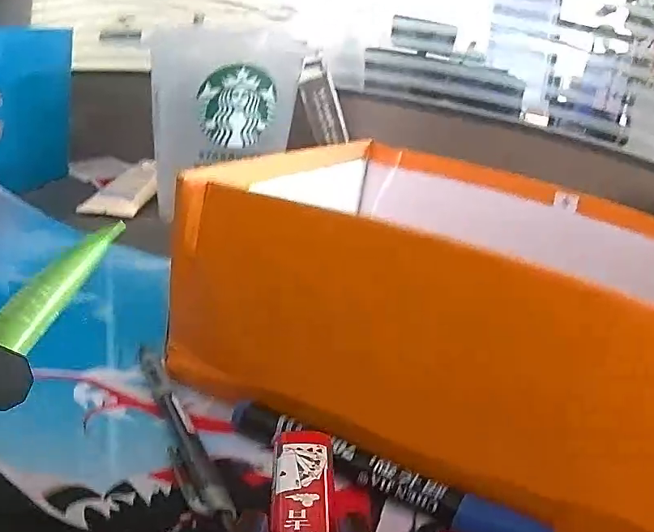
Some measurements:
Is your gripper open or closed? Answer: Can't tell, only one finger is visible
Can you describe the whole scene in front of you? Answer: A big orange box with a pale interior stands open on a desk, with a black and blue marker, a grey pen and a small red item decorated with playing cards in front of it. A translucent Starbucks cup and a blue object are behind it, near a window with blinds. A green, pointed gripper finger reaches in from the left over a colourful printed surface.
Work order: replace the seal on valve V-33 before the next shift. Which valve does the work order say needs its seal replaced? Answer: The work order names valve V-33.
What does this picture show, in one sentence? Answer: It shows a desk with an open orange box, some pens, a small red item and a Starbucks cup, with a green gripper finger at the left edge.
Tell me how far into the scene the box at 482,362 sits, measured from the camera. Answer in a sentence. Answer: The box at 482,362 appears at a camera distance of 7.9 inches.
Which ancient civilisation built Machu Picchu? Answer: The Inca
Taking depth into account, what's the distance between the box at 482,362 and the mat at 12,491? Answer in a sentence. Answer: The distance separating the box at 482,362 and the mat at 12,491 is roughly 7.1 inches.
